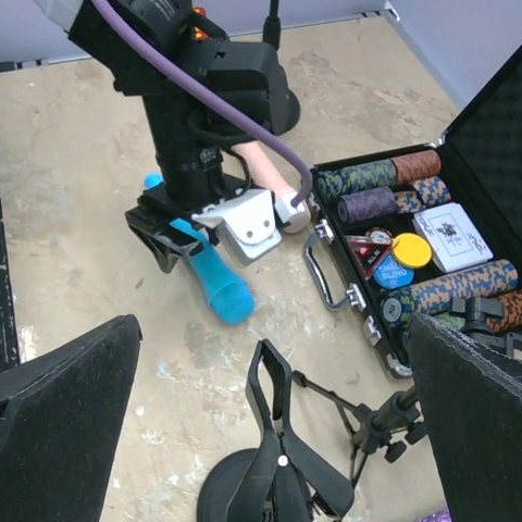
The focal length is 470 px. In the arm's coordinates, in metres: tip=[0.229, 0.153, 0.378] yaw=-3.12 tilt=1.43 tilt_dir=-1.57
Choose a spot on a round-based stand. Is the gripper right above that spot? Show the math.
Round-based stand: pixel (280, 446)
Going straight down, the gripper lands at: (258, 411)
Gap right in the picture ~ 0.009 m
Gap up in the picture ~ -0.013 m
Picture right, in the arm's axes = (cos(yaw), sin(yaw)) = (cos(-3.12), sin(-3.12)) = (-1.000, -0.022)
Picture up, in the arm's axes = (-sin(yaw), cos(yaw)) = (0.022, -1.000)
Move = gap right * picture right + gap up * picture up = 0.009 * (-1.000, -0.022) + (-0.013) * (0.022, -1.000) = (-0.009, 0.013) m
Goal = tip + move = (0.229, 0.153) + (-0.009, 0.013) = (0.220, 0.166) m
Length of the move = sqrt((-0.009)**2 + 0.013**2) = 0.016 m
Lined up (within 0.02 m)? 0.016 < 0.02, so yes
